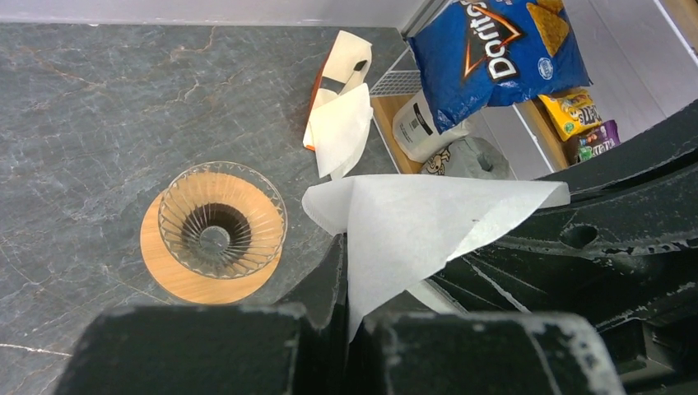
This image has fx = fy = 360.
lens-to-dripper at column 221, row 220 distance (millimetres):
328
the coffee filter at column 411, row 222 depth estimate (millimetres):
109
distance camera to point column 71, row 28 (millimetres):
465
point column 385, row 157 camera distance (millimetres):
650
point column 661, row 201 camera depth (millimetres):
91
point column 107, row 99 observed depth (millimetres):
454
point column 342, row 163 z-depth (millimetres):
545
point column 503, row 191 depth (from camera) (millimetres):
114
